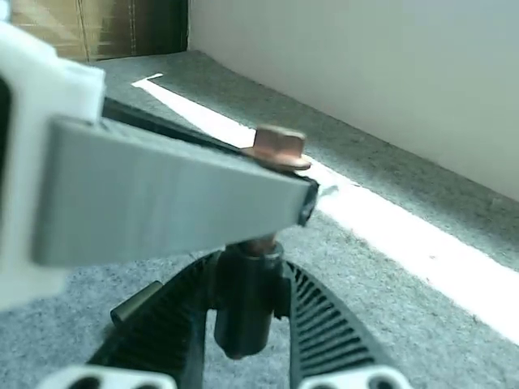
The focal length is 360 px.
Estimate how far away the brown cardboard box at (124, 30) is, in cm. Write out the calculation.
Real span ≈ 27.3 cm
Endpoints: (27, 30), (186, 30)
Apparent span = 186 - 27 = 159 px
Distance = focal length × real span / apparent span = 360 × 27.3 / 159 = 61.8 cm
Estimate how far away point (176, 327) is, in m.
0.090
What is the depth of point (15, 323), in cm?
22.2
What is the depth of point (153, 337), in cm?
8.5
